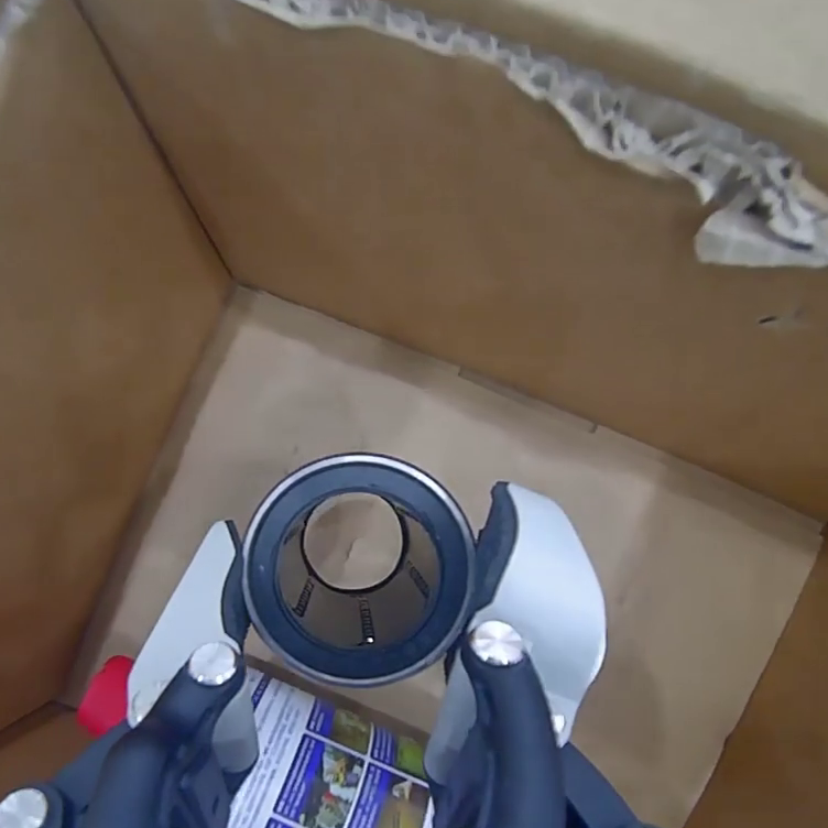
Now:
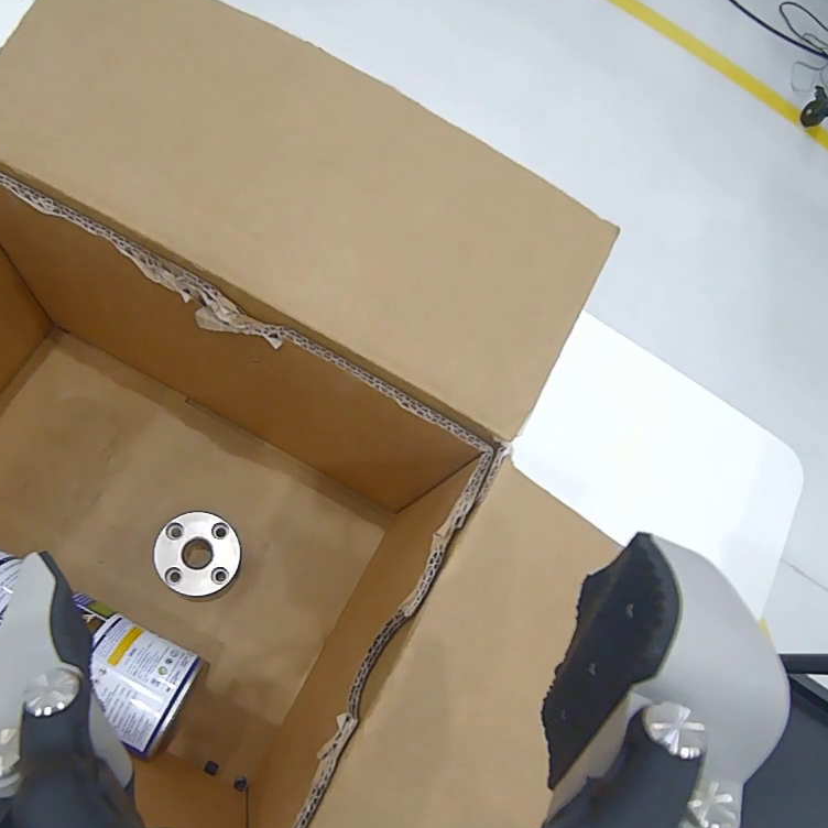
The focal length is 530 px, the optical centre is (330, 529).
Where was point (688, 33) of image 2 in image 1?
out of view
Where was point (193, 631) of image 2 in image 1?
hidden
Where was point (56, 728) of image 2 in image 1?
on the gripper
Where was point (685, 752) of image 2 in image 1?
moved
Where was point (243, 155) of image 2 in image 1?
out of view
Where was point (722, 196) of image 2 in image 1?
out of view
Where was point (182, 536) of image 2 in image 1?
hidden
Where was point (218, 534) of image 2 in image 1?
hidden
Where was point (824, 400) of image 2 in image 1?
out of view
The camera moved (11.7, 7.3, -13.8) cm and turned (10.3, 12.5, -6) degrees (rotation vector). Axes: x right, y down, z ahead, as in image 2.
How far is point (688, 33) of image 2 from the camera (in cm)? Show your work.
In image 1: out of view, so can't triangulate
Depth ≈ 149.1 cm
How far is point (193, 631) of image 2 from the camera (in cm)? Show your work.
In image 1: hidden, so can't triangulate
Depth ≈ 36.3 cm
